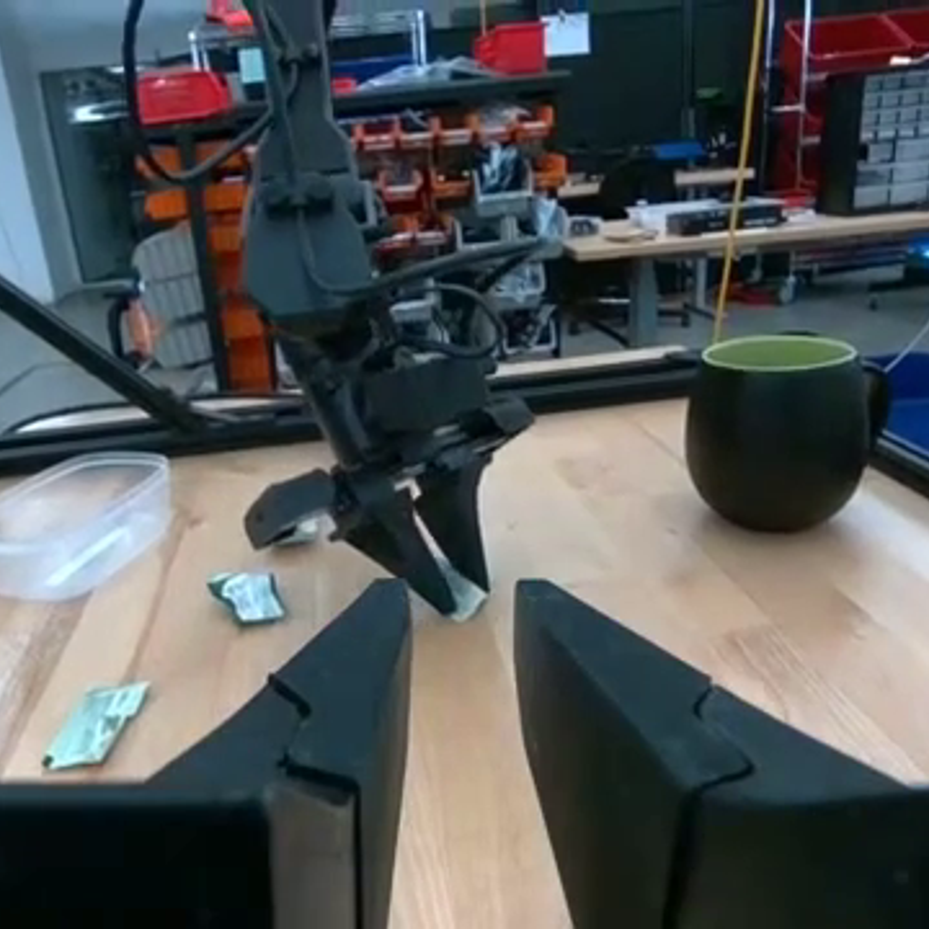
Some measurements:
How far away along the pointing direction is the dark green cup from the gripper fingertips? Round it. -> Around 35 cm
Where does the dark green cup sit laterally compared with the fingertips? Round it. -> Right: 22 cm
